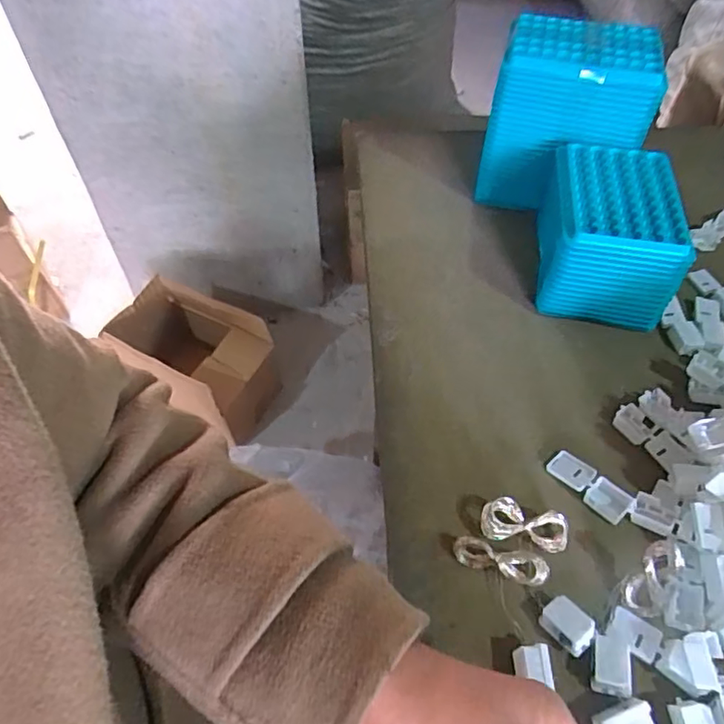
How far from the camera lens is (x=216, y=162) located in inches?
40.04

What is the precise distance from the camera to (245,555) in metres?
0.237

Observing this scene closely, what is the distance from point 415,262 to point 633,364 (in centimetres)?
19.5

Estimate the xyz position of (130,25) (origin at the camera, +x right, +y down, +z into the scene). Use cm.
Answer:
(-33.6, -48.8, 81.6)

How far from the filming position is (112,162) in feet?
3.301

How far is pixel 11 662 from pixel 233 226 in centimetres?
104.6

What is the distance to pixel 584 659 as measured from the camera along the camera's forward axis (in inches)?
12.04

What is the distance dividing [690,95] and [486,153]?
3.591ft

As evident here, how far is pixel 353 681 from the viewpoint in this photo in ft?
0.680

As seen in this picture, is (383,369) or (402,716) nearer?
(402,716)

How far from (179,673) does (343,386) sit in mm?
1021

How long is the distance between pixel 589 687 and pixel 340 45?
129.6 centimetres

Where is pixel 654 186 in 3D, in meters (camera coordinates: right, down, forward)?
(0.248, -0.149, 0.474)

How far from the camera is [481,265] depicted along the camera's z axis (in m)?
0.495

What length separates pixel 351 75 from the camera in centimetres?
134.7

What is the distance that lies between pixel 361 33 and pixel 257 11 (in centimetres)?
51.0

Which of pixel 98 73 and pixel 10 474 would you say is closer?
pixel 10 474

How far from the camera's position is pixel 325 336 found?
4.442ft

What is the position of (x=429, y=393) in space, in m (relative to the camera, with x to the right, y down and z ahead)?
(0.049, 0.023, 0.410)

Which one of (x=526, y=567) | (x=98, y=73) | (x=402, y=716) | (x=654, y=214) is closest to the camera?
(x=402, y=716)

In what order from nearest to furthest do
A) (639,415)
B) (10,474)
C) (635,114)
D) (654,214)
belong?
1. (10,474)
2. (639,415)
3. (635,114)
4. (654,214)

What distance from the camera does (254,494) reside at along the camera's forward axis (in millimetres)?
271

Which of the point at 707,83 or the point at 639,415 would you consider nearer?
the point at 639,415
